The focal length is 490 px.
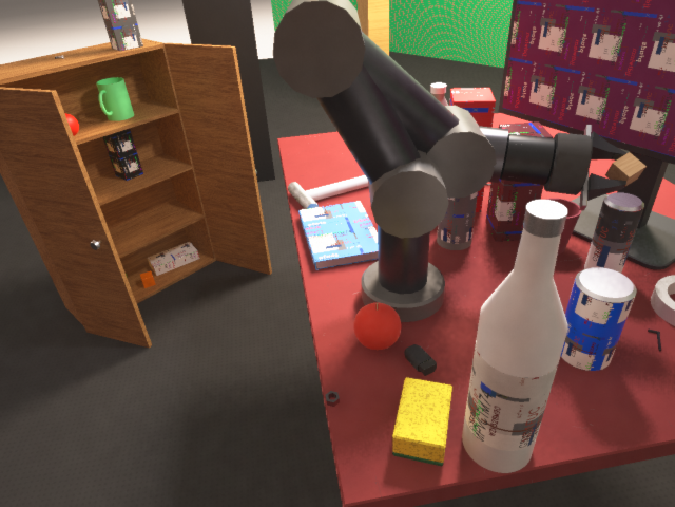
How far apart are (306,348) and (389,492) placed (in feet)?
3.476

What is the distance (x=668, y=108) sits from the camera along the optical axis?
75.3 centimetres

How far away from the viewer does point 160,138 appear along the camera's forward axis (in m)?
1.822

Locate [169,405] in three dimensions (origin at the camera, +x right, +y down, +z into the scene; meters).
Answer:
(-0.483, 0.434, 1.402)

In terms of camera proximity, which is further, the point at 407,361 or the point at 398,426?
the point at 407,361

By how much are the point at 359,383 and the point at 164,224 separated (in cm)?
139.7

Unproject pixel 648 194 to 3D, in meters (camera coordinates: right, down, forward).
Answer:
(0.532, -0.100, 0.836)

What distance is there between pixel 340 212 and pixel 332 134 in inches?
18.29

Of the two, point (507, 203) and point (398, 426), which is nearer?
point (398, 426)

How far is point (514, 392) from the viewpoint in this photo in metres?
0.449

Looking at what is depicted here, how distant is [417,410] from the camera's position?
0.551 metres

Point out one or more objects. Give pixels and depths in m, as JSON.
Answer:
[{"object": "can", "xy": [596, 317], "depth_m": 0.576}, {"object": "sponge", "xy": [422, 421], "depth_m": 0.538}, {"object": "book", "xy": [339, 235], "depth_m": 0.895}]

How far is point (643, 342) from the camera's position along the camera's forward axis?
2.173 feet

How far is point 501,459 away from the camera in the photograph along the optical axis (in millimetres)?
509

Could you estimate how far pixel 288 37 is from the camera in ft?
1.657

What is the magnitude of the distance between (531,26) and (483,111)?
19.2 centimetres

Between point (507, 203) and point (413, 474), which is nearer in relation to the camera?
point (413, 474)

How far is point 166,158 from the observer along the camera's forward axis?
5.941 ft
